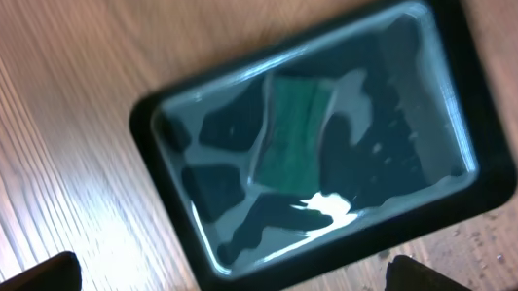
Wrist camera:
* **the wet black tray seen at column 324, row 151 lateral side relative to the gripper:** right
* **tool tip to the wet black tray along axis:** 181 mm
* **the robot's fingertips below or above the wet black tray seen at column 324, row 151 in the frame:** below
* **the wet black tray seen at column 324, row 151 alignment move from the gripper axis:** 80 mm right, 45 mm down
